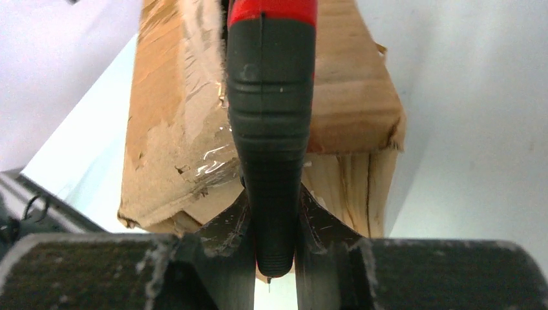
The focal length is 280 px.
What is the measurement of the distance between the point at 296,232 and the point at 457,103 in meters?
0.30

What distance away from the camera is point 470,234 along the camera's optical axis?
25.2 centimetres

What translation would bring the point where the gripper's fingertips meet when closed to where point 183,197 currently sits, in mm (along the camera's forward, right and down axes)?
(3, -51, 5)

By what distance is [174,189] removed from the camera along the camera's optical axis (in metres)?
0.15

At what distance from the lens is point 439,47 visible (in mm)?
363

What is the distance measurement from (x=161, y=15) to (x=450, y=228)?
0.30m

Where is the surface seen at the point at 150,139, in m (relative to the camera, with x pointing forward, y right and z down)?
(0.166, -0.075, -0.009)

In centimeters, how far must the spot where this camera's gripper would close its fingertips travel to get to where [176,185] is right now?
5.4

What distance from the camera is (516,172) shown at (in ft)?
0.86

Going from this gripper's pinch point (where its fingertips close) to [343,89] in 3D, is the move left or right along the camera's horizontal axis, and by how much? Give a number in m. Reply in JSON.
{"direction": "right", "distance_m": 0.045}

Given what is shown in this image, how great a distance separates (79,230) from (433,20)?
1.975 feet

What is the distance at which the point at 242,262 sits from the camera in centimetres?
9.0

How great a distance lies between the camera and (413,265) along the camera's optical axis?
0.106 feet

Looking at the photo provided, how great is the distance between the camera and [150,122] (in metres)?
0.17

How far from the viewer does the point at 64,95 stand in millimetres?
648

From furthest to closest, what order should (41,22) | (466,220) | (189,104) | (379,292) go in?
1. (41,22)
2. (466,220)
3. (189,104)
4. (379,292)

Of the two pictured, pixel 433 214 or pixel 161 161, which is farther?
pixel 433 214

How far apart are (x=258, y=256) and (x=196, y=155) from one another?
0.205 feet

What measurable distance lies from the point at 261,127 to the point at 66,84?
30.42 inches

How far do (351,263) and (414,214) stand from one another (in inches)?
10.59

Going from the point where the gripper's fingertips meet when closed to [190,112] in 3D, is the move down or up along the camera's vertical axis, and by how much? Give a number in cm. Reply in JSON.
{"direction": "up", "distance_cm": 4.1}

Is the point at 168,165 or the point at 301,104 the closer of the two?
the point at 301,104

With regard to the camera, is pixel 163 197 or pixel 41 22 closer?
pixel 163 197

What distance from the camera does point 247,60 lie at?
0.06 meters

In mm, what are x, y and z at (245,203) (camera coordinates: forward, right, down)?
(111, -12, 19)

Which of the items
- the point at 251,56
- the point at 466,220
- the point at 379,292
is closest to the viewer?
the point at 379,292

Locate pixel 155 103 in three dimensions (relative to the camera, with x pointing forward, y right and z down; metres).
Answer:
(0.168, -0.073, -0.031)
